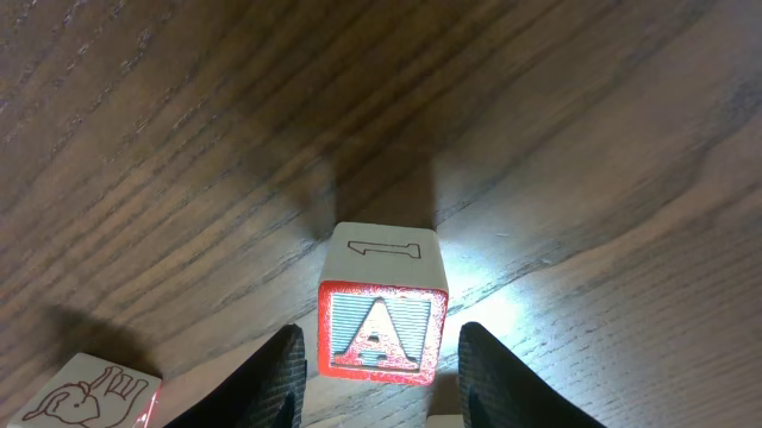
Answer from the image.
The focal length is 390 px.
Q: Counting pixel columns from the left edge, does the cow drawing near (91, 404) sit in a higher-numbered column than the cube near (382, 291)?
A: no
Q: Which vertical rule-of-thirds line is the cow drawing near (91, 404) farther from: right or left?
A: right
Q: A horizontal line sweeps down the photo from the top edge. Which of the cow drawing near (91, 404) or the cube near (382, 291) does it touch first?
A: the cube
